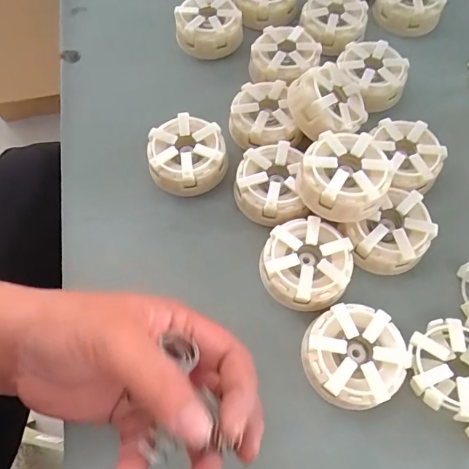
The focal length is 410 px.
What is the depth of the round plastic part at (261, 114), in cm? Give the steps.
Edge pixels: (229, 132), (301, 132)
Actual size ≈ 5.9 cm
Apparent size = 301 − 229 = 72 px
Depth = focal length × actual size / apparent size = 410 × 5.9 / 72 = 33.6 cm
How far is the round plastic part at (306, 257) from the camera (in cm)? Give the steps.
Edge pixels: (309, 215), (309, 311)
Actual size ≈ 6.8 cm
Apparent size = 311 − 215 = 96 px
Depth = focal length × actual size / apparent size = 410 × 6.8 / 96 = 29.0 cm
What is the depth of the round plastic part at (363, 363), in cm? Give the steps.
Edge pixels: (300, 355), (411, 355)
Actual size ≈ 7.1 cm
Apparent size = 411 − 300 = 111 px
Depth = focal length × actual size / apparent size = 410 × 7.1 / 111 = 26.2 cm
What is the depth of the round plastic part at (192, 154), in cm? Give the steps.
Edge pixels: (186, 112), (186, 197)
Actual size ≈ 6.8 cm
Apparent size = 197 − 112 = 85 px
Depth = focal length × actual size / apparent size = 410 × 6.8 / 85 = 32.8 cm
